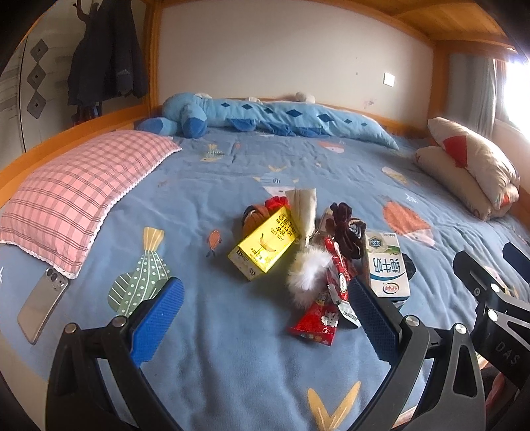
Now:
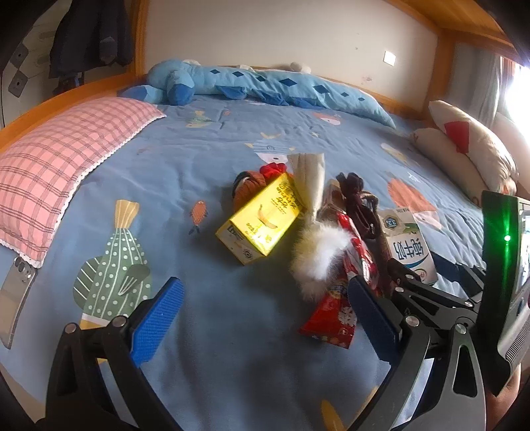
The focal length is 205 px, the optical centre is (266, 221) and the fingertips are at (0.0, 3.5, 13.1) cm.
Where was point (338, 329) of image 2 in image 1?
[321, 329]
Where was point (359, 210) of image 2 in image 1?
[345, 234]
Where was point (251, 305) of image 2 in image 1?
[254, 311]
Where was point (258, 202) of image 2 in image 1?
[260, 231]
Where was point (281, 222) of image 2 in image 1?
[279, 247]
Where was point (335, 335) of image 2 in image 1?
[319, 334]
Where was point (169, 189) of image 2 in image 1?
[188, 219]
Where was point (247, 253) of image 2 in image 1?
[252, 271]
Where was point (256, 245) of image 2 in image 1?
[258, 264]
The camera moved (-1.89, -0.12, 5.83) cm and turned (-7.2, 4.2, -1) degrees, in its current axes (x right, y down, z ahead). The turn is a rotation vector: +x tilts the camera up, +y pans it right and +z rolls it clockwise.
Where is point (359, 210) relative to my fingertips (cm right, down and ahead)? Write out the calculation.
Same point in image 1: (345, 234)
Lens distortion: small
Without the rotation = (345, 234) rotated by (7.2, -4.2, 1) degrees = (328, 209)
Disparity in x = 328 − 359 = -31 px
Pixels from centre = 328 − 266 = 62 px
Depth = (focal length × move right − pixels from centre × move ahead) / disparity = (205 × (-1.89) − 62 × 5.83) / (-31) = (-387.45 − 361.46) / (-31) = -748.91 / (-31) = 24.2 cm
Right of the camera ≈ 11.9 cm
Down from the camera ≈ -1.5 cm
Offset = (right, down, depth) − fingertips = (11.9, -1.5, 24.2) − (0.0, 3.5, 13.1) = (11.9, -5.0, 11.1) cm
Between the fingers? no
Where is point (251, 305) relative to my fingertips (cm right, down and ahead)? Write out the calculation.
Same point in image 1: (254, 311)
Lens distortion: too large to triangulate
Depth by eye ≈ 18.1 cm
Right of the camera ≈ -1.4 cm
Down from the camera ≈ 7.9 cm
Offset = (right, down, depth) − fingertips = (-1.4, 7.9, 18.1) − (0.0, 3.5, 13.1) = (-1.4, 4.4, 5.0) cm
Between the fingers? no
